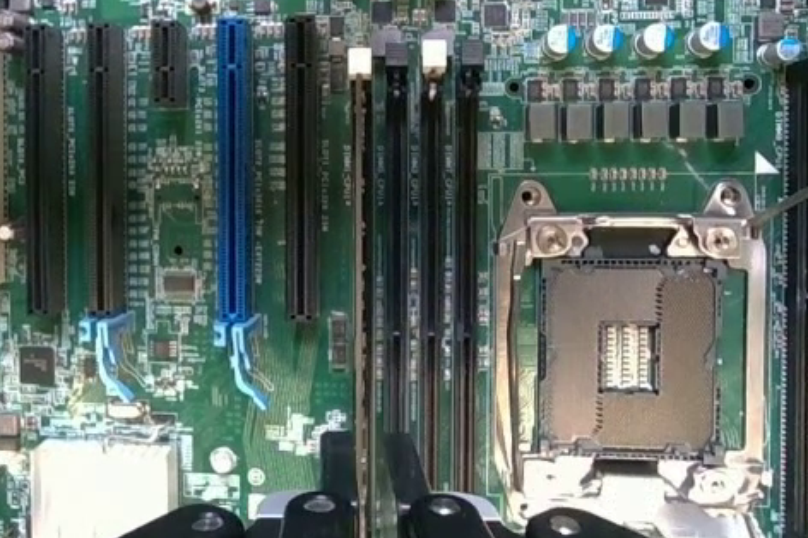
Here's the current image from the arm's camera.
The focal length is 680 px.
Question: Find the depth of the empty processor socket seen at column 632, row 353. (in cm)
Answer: 19.7 centimeters

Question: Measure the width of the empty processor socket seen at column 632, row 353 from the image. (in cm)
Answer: 4.7 centimeters

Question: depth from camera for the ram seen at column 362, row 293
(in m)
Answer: 0.190 meters

